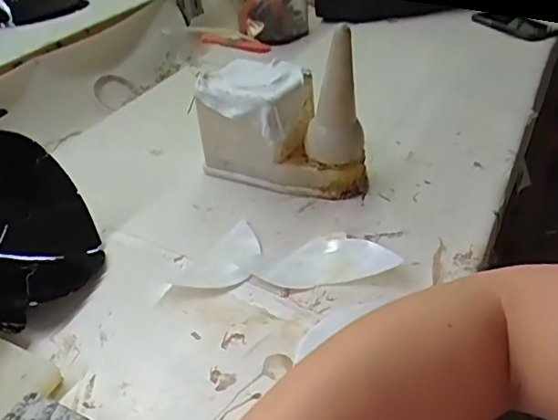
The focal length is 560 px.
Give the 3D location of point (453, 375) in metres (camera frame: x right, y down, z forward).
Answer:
(0.083, 0.079, 0.267)

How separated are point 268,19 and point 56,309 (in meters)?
0.70

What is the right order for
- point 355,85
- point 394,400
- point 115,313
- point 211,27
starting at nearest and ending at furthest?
point 394,400 < point 115,313 < point 355,85 < point 211,27

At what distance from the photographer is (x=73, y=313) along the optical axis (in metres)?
0.54

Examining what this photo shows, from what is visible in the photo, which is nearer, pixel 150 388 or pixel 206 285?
pixel 150 388

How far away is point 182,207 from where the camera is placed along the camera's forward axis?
2.184ft

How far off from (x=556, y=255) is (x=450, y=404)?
1720 mm

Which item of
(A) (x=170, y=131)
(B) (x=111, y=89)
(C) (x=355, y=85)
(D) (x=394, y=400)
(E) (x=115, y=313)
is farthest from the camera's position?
(B) (x=111, y=89)

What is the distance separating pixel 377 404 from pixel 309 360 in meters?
0.04

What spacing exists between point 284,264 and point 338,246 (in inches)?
2.34

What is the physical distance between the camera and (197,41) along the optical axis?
109.0 cm

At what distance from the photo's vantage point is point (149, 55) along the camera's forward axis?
1004 millimetres

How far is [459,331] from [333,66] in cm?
39.7

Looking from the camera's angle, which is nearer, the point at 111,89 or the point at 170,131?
the point at 170,131

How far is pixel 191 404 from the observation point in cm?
45.3

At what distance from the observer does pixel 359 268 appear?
55.1 cm

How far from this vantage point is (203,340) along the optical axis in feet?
1.65

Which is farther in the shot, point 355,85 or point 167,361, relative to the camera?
point 355,85

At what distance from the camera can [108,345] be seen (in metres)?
0.50

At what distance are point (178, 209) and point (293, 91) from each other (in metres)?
0.19

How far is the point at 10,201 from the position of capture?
602 millimetres

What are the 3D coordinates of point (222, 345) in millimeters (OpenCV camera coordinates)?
(-51, 121, 499)

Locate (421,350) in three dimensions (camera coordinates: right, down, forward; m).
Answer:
(0.067, 0.066, 0.262)
